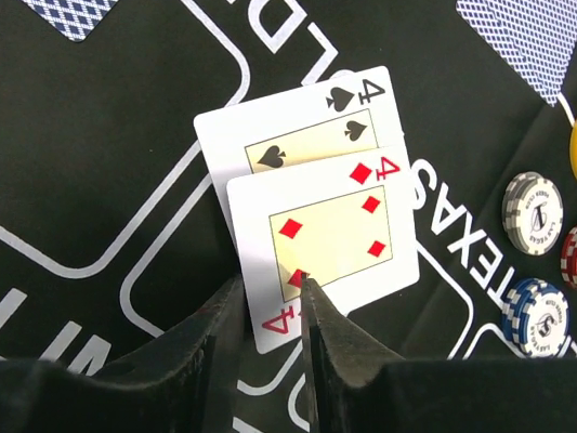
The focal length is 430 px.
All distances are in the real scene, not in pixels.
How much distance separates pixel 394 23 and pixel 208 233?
11.8 cm

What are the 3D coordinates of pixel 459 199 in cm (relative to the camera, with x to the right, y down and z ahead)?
(8.2, -0.8, 20.4)

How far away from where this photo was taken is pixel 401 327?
19.1cm

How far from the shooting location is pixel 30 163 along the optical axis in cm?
12.2

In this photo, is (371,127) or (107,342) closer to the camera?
(107,342)

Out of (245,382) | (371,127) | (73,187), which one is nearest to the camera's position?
(73,187)

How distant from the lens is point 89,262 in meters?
0.13

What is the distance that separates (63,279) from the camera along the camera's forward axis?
12.7 cm

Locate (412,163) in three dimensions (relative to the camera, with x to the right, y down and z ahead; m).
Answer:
(0.055, -0.023, 0.189)

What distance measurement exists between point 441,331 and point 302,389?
78mm

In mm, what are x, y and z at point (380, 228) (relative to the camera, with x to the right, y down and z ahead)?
(39, 5, 182)

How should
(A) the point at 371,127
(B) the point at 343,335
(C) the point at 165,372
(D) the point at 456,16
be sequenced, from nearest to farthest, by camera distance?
1. (C) the point at 165,372
2. (B) the point at 343,335
3. (A) the point at 371,127
4. (D) the point at 456,16

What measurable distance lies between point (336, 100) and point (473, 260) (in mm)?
108

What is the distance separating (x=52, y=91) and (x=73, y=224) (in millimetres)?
39

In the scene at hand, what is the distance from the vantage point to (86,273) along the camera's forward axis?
0.13m

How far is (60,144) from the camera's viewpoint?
0.12m

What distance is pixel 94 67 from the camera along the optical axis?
0.13 meters

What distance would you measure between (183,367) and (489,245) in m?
0.19

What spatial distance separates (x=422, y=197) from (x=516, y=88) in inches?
3.36

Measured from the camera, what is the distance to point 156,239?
0.14 meters

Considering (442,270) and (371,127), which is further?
(442,270)

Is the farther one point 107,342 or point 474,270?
point 474,270

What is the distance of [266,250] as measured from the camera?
15.8cm
